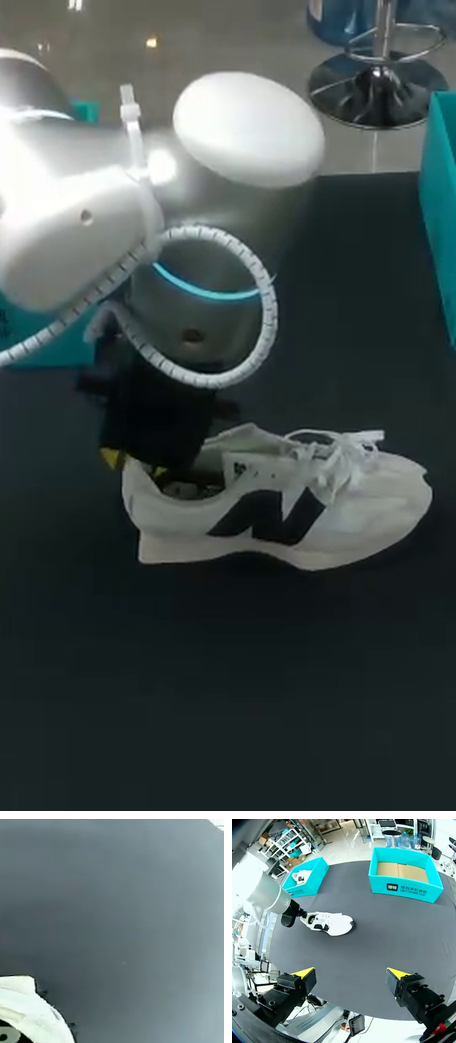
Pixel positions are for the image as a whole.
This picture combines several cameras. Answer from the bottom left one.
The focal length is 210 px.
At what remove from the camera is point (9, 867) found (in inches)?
7.27

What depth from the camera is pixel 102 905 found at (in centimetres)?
22.8

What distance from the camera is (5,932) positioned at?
6.72 inches

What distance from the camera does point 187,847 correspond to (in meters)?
0.354

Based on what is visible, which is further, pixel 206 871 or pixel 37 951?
pixel 206 871

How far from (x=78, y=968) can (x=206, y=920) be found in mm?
246

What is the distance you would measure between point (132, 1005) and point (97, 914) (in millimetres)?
107

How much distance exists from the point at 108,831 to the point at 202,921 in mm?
198

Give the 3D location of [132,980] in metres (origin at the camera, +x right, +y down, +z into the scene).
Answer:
(0.024, 0.054, 0.229)

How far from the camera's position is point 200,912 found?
0.327 m

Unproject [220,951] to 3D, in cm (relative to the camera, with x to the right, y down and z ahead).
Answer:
(20.1, 2.4, 34.4)

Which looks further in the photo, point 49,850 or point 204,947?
point 204,947

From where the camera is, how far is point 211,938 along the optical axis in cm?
33.2

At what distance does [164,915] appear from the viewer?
276mm

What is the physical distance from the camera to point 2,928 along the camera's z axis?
170 millimetres

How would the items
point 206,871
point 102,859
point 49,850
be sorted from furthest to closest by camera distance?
point 206,871
point 102,859
point 49,850

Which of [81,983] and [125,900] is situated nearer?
[81,983]

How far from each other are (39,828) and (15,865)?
0.061 meters

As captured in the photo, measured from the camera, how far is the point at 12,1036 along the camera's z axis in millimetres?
121

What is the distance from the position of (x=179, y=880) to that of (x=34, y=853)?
0.215m

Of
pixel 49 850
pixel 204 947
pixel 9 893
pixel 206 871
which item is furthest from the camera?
pixel 206 871

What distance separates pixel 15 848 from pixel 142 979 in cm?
20.2

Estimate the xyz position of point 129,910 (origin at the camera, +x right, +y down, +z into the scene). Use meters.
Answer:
(0.021, -0.024, 0.246)
